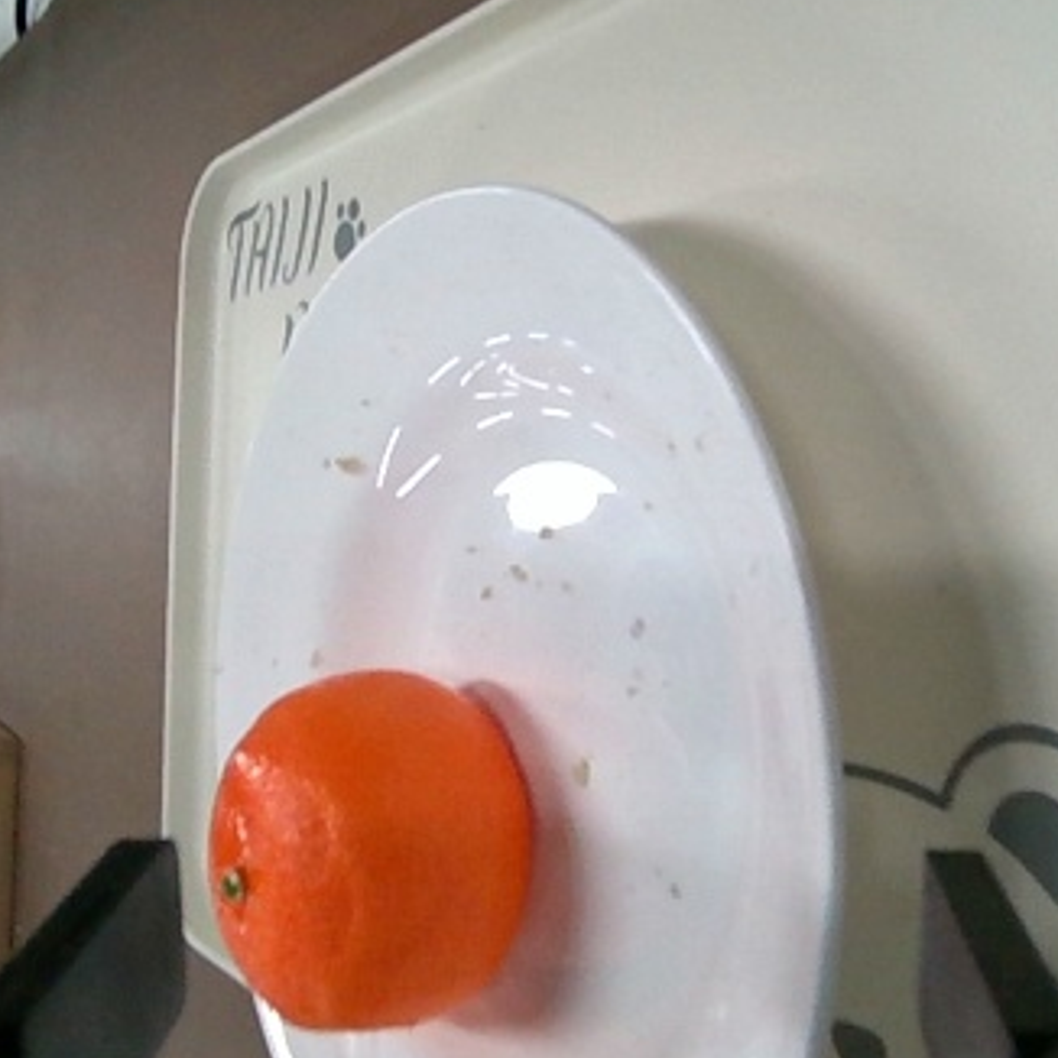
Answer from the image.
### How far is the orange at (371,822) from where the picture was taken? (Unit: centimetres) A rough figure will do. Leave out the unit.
25

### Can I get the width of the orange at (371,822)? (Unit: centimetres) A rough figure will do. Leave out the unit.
7

